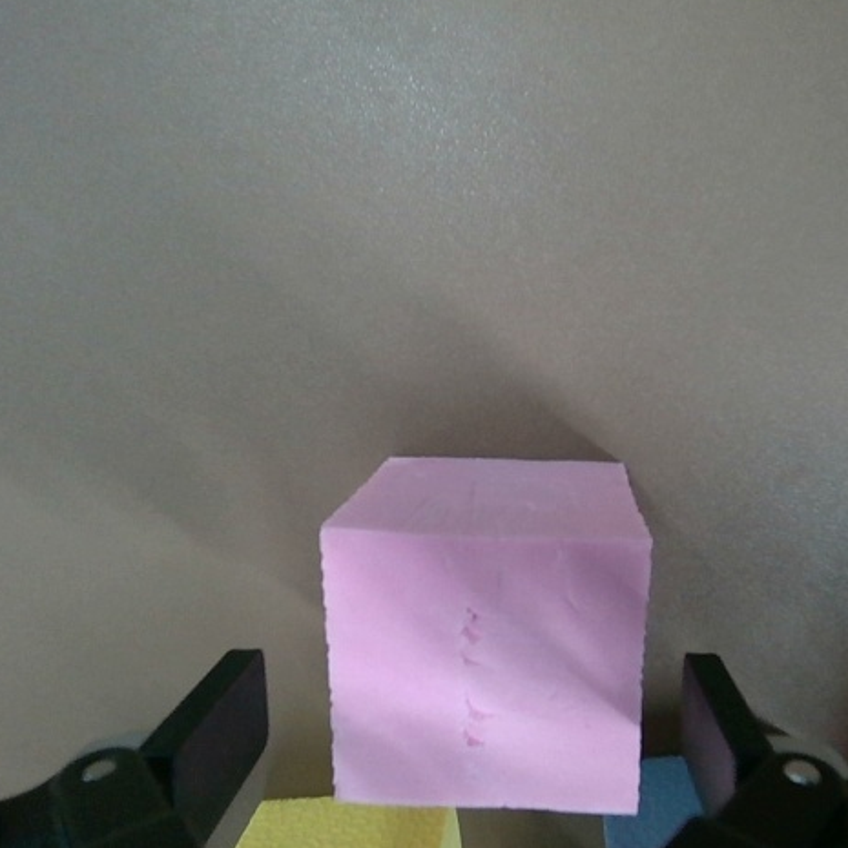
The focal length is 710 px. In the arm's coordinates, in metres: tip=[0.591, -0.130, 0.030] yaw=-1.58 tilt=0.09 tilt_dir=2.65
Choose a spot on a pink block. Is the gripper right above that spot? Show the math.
Pink block: pixel (486, 637)
Spot straight below the gripper: (474, 692)
Offset right in the image: about 0.006 m
Offset up in the image: about 0.026 m
Image right, in the arm's axes = (cos(yaw), sin(yaw)) = (cos(-1.58), sin(-1.58)) = (-0.009, -1.000)
Image up, in the arm's axes = (-sin(yaw), cos(yaw)) = (1.000, -0.009)
Move = offset right * image right + offset up * image up = 0.006 * (-0.009, -1.000) + 0.026 * (1.000, -0.009) = (0.026, -0.006) m
New position = tip + move = (0.591, -0.130) + (0.026, -0.006) = (0.617, -0.136) m
Distance to move = sqrt(0.026^2 + (-0.006)^2) = 0.027 m
Lined up (within 0.02 m)? 0.027 >= 0.02, so no
